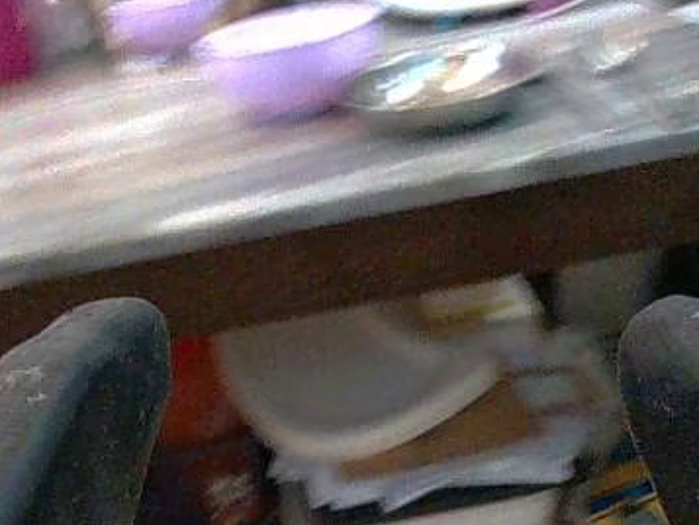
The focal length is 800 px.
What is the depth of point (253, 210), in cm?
46.4
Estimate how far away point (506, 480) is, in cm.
90.0
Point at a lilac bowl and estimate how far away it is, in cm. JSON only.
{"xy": [288, 63], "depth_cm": 55.3}
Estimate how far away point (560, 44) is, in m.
0.663
